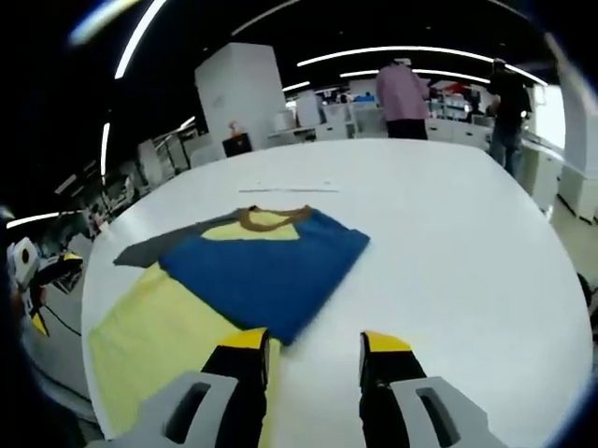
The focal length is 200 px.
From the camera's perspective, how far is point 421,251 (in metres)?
0.19

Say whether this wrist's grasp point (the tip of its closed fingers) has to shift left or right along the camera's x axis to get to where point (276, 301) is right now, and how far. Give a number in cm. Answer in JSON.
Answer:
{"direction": "left", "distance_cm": 4.3}

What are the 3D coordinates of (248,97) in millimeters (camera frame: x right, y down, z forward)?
(-918, -2106, 2243)

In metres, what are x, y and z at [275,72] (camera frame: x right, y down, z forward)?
(-0.620, -2.948, 2.487)

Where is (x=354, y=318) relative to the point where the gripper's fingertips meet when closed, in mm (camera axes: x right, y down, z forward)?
(25, 8, 23)

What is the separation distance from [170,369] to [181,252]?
0.669ft

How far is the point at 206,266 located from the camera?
0.24m

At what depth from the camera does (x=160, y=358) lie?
0.13m

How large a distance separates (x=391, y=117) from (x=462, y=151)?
45.27 inches

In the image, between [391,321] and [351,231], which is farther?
[351,231]

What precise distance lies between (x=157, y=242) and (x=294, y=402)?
0.45m

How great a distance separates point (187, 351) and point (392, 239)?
0.830 ft

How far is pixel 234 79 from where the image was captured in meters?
1.99

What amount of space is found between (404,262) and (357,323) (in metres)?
0.08

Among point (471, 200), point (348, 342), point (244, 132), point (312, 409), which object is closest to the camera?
point (312, 409)

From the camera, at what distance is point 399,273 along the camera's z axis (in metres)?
0.18

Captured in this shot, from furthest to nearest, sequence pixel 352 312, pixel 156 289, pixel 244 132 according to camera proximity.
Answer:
pixel 244 132 > pixel 156 289 > pixel 352 312

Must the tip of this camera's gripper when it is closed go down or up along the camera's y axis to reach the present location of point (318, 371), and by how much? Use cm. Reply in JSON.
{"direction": "down", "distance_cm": 3.8}

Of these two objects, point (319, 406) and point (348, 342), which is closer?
point (319, 406)

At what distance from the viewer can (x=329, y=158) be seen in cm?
58.3

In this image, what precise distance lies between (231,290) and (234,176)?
588 mm

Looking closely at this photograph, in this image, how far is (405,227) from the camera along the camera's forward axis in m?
0.23

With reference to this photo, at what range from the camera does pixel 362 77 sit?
4.44m

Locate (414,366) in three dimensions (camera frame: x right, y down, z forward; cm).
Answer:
(4.3, 5.3, 6.3)

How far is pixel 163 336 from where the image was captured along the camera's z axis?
157 mm

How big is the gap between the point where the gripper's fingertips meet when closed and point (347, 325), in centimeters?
2.9

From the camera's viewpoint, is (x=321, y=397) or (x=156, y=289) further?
(x=156, y=289)
